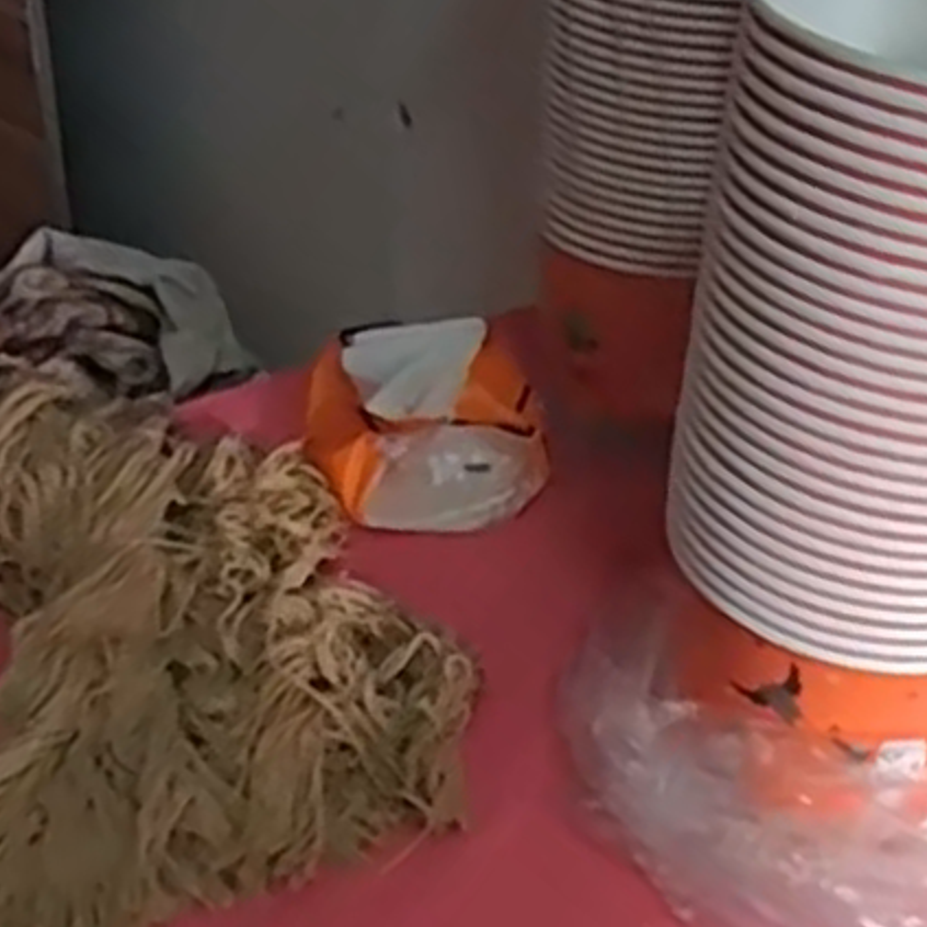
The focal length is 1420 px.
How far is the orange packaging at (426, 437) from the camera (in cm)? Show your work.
Edge pixels: (304, 424), (543, 424)
Actual span ≈ 13.5 cm
Span in pixels = 543 − 304 = 239 px
Distance = focal length × actual span ÷ span in pixels = 1420 × 13.5 ÷ 239 = 80.2 cm
